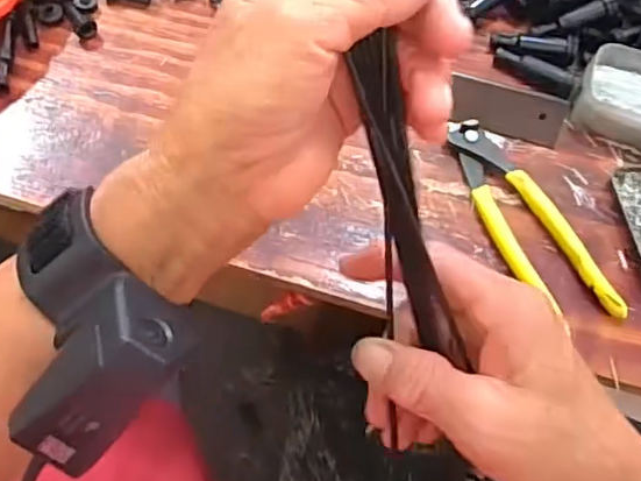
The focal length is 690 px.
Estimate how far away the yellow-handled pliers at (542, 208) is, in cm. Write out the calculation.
Edge pixels: (476, 119), (618, 319)
Real size across the line of sight ≈ 17.1 cm
Size in pixels = sqrt((618 - 476)^2 + (319 - 119)^2) = 245 px
Distance from the camera = focal length * real size / size in pixels = 690 * 17.1 / 245 = 48.2 cm
